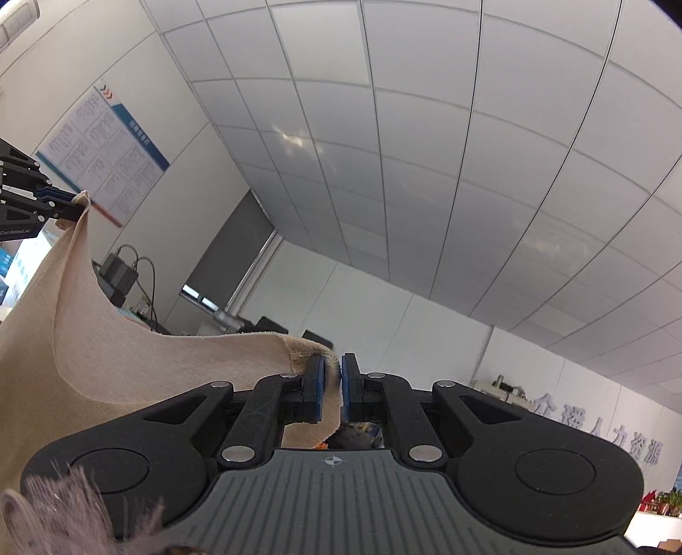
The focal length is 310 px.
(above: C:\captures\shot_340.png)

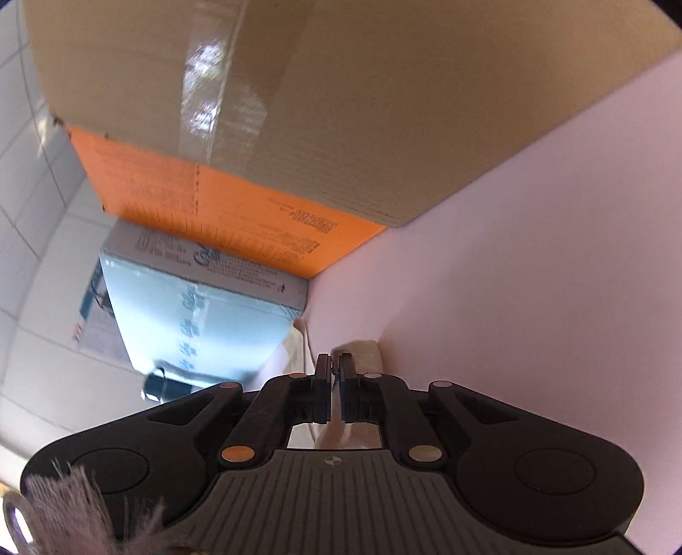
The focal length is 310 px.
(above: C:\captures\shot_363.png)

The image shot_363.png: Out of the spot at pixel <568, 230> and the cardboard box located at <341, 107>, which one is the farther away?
cardboard box located at <341, 107>
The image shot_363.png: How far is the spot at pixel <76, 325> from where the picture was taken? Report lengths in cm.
204
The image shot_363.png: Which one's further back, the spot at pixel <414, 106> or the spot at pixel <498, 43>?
spot at pixel <414, 106>
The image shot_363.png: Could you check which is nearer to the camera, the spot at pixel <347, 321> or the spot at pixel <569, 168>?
spot at pixel <569, 168>
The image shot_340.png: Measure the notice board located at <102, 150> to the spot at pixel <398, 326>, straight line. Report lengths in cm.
391
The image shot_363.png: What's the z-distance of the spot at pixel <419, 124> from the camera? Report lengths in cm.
13
